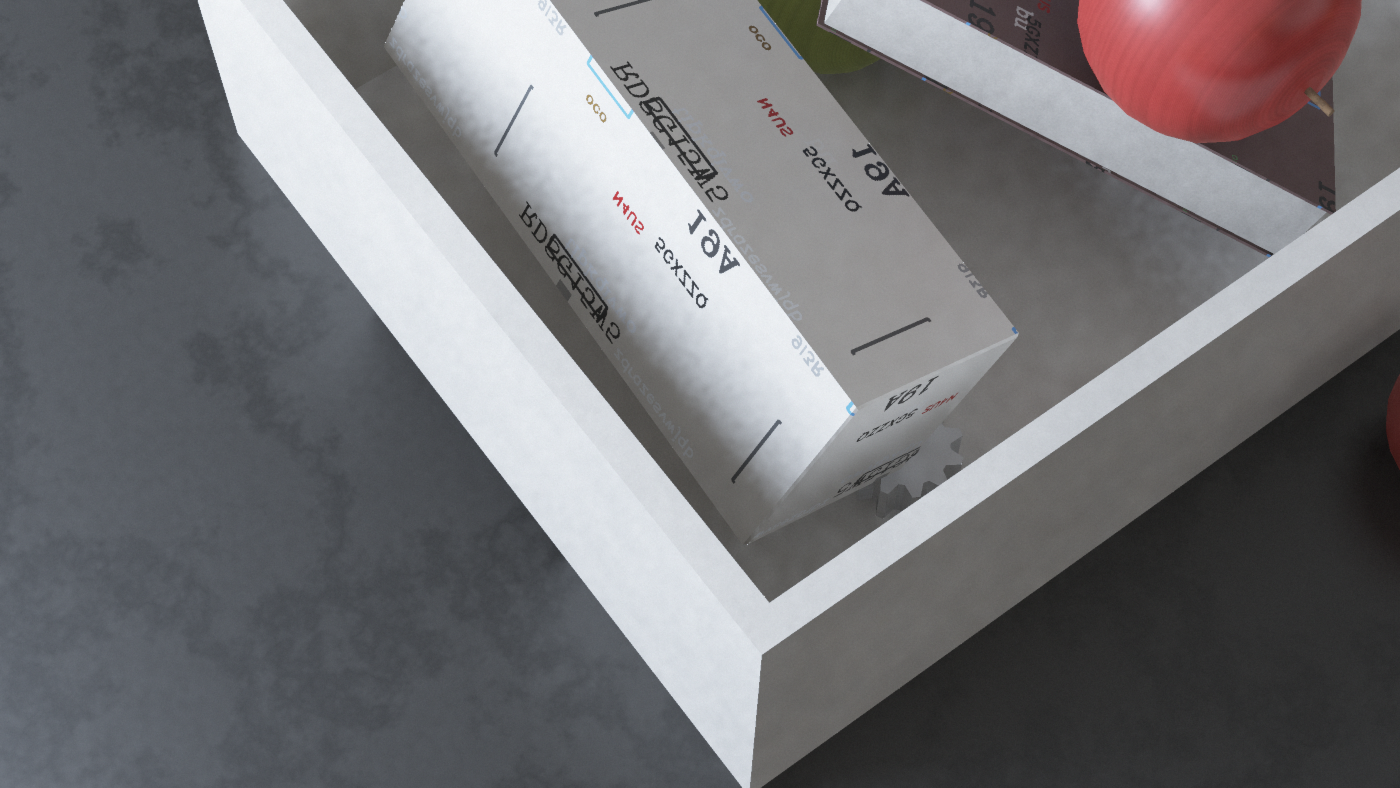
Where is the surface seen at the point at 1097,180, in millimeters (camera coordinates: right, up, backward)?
(139, 75, -807)

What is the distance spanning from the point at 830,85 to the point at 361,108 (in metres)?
0.21

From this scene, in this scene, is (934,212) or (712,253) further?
(934,212)

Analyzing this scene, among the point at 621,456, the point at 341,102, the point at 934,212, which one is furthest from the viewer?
the point at 934,212

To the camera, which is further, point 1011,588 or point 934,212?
point 934,212

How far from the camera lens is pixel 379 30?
804mm

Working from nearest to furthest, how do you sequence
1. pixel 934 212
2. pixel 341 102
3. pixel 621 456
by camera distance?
1. pixel 621 456
2. pixel 341 102
3. pixel 934 212

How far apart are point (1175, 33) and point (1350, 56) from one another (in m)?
0.20

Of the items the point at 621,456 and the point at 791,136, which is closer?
the point at 621,456

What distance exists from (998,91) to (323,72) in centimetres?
20.9

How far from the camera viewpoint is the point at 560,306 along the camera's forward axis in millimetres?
782

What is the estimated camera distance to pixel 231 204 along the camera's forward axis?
803mm

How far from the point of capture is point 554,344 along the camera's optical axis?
2.106 ft

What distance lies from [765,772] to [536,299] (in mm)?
185

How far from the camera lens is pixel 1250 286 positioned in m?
0.65

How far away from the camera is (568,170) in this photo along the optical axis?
27.36 inches

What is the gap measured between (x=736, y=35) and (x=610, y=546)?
160mm

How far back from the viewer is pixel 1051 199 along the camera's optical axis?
2.635 ft

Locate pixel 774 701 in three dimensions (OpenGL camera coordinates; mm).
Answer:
(21, -86, -643)

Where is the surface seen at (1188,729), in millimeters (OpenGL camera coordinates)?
(152, -104, -718)

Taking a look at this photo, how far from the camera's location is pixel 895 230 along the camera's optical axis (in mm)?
682

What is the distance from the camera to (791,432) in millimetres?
658

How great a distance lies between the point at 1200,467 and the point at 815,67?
0.19 meters
